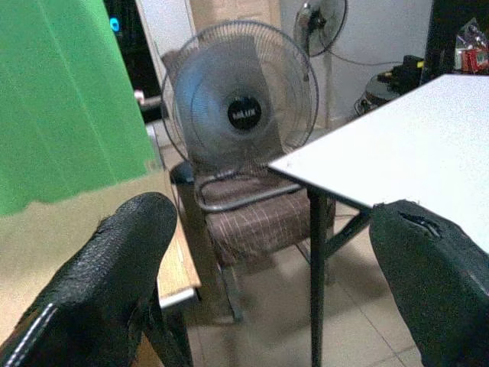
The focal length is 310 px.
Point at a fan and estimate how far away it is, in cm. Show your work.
Location: (240, 88)
Opposite edges: (233, 20), (247, 171)
Size in pixels = √((247 - 233)² + (171 - 20)²) = 152 px
Actual size ≈ 44.3 cm
Depth = focal length × actual size / size in pixels = 310 × 44.3 / 152 = 90.3 cm
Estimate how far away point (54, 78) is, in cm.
49.1
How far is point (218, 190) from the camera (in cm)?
102.3
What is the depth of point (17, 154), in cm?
52.6
